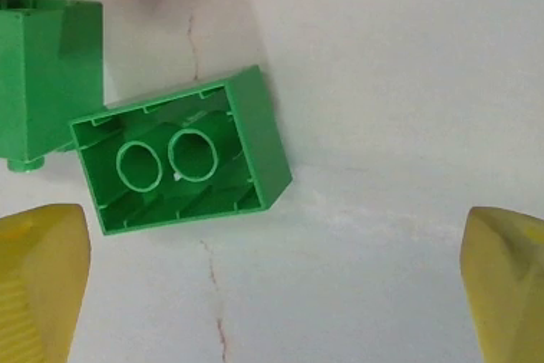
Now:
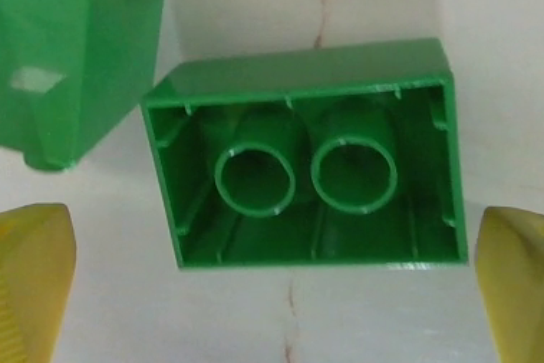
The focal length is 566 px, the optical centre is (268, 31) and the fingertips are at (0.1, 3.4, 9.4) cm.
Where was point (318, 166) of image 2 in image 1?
[171, 152]
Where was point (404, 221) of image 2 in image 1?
[232, 185]
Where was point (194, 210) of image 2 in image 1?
[118, 193]
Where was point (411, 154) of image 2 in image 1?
[237, 141]
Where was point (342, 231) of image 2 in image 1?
[197, 198]
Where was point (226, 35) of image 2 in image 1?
[143, 79]
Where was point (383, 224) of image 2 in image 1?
[221, 189]
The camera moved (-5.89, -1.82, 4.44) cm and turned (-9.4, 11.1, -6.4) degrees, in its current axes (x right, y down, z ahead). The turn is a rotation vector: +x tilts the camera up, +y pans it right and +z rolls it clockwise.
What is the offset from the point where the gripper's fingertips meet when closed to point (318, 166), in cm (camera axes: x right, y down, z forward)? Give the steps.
Match in image 1: (171, 152)
Lens distortion: small
Without the rotation = (171, 152) rotated by (9.4, -11.1, 6.4) degrees = (48, 43)
Shift in x = 48 − 318 = -270 px
Pixels from centre = 48 − 268 = -220 px
Depth = (focal length × move right − pixels from centre × move ahead) / shift = (566 × (-5.89) − (-220) × 4.44) / (-270) = (-3333.74 − (-976.8)) / (-270) = -2356.94 / (-270) = 8.7 cm
Right of the camera = (x − centre x) × depth / focal length = (318 − 268) × 8.7 / 566 = 0.8 cm
Down from the camera = (y − centre y) × depth / focal length = (166 − 31) × 8.7 / 566 = 2.1 cm
From the fingertips = (right, down, depth) − fingertips = (0.8, 2.1, 8.7) − (0.1, 3.4, 9.4) = (0.7, -1.3, -0.7) cm
Between the fingers? maybe
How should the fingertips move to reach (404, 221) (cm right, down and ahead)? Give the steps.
Match in image 1: (232, 185)
Lens distortion: small
Without the rotation = (232, 185) rotated by (9.4, -11.1, 6.4) degrees = (110, 81)
Shift in x = 110 − 404 = -294 px
Pixels from centre = 110 − 268 = -158 px
Depth = (focal length × move right − pixels from centre × move ahead) / shift = (566 × (-5.89) − (-158) × 4.44) / (-294) = (-3333.74 − (-701.52)) / (-294) = -2632.22 / (-294) = 9.0 cm
Right of the camera = (x − centre x) × depth / focal length = (404 − 268) × 9.0 / 566 = 2.2 cm
Down from the camera = (y − centre y) × depth / focal length = (221 − 31) × 9.0 / 566 = 3.0 cm
From the fingertips = (right, down, depth) − fingertips = (2.2, 3.0, 9.0) − (0.1, 3.4, 9.4) = (2.1, -0.4, -0.4) cm
Between the fingers? maybe
